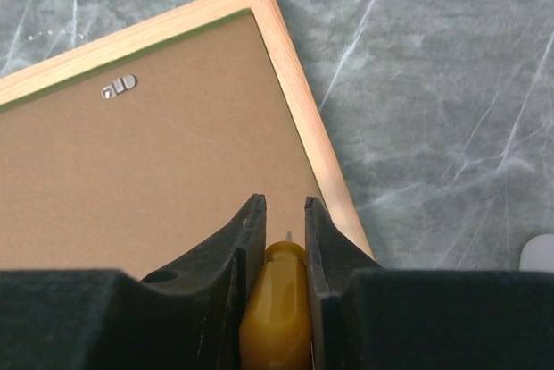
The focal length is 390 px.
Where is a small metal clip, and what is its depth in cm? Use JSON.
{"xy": [124, 83], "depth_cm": 23.4}
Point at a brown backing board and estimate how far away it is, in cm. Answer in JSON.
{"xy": [84, 180], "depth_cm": 23.6}
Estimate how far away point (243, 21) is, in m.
0.232
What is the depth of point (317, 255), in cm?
8.7
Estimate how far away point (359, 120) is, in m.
0.244
